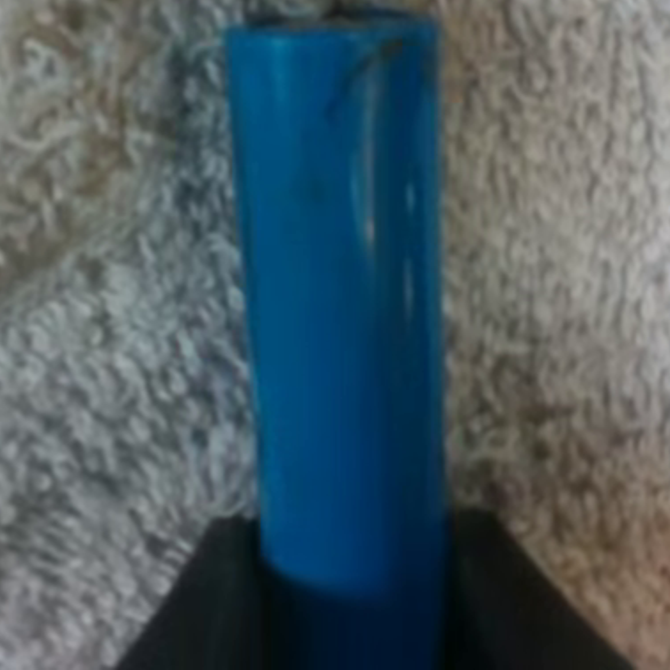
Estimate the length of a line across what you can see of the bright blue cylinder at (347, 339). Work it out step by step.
Actual span ~ 1.5 cm
Opposite edges: (248, 342), (439, 337)
Span in the image = sqrt((439 - 248)**2 + (342 - 337)**2) = 191 px
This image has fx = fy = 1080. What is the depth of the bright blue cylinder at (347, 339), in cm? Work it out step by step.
Depth = focal length * actual span / span in the image = 1080 * 1.5 / 191 = 8.5 cm
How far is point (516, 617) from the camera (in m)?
0.074
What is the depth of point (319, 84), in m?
0.074
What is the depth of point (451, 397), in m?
0.112
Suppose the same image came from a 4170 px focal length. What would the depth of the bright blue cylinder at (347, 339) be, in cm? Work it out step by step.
Depth = focal length * actual span / span in the image = 4170 * 1.5 / 191 = 32.7 cm
